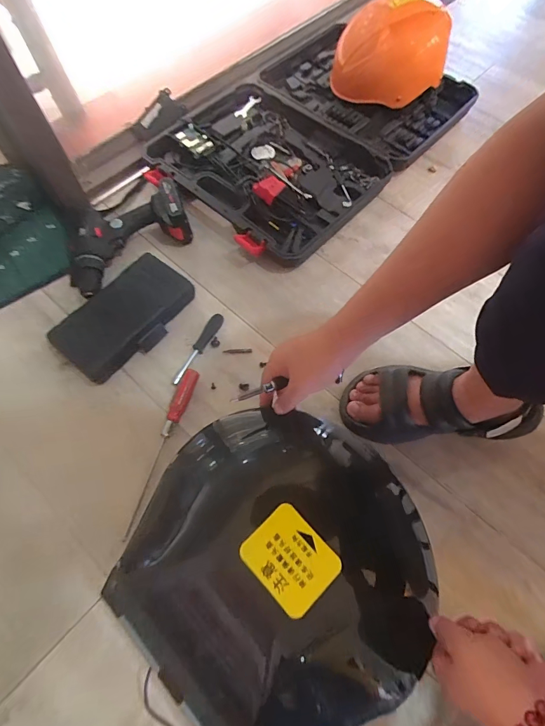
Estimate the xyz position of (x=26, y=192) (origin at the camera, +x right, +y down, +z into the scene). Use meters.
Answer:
(-0.437, -0.303, 0.675)

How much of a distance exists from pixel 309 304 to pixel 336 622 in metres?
0.471

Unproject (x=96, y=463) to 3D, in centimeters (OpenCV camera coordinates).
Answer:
(-26.5, 15.1, 57.0)

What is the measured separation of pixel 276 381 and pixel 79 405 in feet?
1.158

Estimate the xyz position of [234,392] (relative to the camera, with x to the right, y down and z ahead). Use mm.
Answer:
(-60, 47, 607)

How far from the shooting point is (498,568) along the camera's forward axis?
524 millimetres

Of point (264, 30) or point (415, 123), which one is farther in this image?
point (264, 30)

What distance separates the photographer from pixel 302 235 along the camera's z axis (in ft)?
2.380

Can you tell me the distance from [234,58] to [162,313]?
0.934 metres

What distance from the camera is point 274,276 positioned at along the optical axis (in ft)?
2.326

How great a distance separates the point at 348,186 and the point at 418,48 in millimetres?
329

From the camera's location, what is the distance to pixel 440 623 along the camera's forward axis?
34.5cm

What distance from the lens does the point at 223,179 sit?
728 mm

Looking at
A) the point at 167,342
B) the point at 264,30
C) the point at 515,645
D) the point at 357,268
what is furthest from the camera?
the point at 264,30

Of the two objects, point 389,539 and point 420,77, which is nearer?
point 389,539

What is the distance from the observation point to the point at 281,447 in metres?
0.469

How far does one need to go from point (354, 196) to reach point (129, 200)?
17.55 inches

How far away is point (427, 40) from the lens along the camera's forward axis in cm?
78.7

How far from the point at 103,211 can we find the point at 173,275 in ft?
0.679

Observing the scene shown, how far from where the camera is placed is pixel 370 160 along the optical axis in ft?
2.612

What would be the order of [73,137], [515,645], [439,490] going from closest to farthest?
[515,645] → [439,490] → [73,137]

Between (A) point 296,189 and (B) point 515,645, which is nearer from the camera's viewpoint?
(B) point 515,645

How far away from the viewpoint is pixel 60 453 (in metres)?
0.572
